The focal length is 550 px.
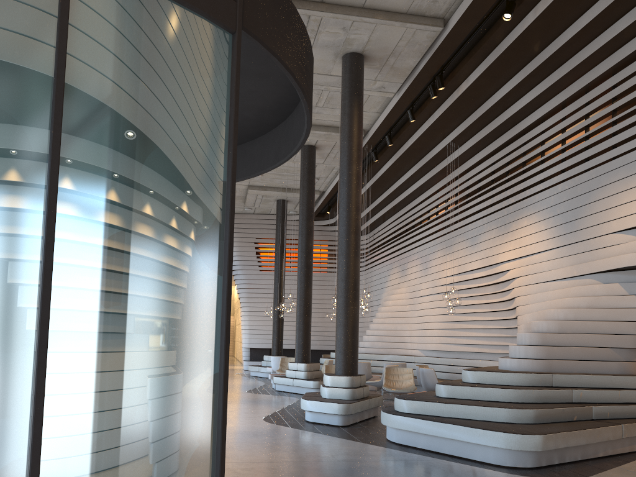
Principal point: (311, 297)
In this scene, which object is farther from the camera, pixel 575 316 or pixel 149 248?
pixel 575 316

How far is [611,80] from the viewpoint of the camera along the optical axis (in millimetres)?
7960

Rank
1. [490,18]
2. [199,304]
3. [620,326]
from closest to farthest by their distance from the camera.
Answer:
[199,304], [620,326], [490,18]

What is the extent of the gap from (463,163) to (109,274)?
12.0 m

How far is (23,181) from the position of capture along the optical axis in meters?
1.56

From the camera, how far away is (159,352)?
5.83ft

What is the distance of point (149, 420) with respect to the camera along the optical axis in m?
1.75

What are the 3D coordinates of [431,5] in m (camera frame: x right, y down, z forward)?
(1.75, -4.25, 7.95)

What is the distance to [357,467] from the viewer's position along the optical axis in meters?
5.42

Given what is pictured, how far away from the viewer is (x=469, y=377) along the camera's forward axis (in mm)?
7274

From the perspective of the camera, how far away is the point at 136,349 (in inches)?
67.9

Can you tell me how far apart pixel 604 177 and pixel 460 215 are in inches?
188

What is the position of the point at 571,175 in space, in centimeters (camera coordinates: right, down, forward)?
(413, -194, 870)

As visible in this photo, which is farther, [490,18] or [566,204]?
[566,204]

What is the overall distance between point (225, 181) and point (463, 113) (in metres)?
9.86

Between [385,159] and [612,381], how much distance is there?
871 cm

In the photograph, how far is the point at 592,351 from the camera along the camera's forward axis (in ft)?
24.1

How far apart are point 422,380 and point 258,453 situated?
5.82 m

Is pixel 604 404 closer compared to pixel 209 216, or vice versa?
pixel 209 216

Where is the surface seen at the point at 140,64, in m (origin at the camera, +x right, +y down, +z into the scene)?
(-0.55, -0.75, 1.77)

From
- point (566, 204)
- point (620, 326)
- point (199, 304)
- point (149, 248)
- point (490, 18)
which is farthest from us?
point (566, 204)

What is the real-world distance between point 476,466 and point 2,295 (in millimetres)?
5189

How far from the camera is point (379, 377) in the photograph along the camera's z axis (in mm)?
14290
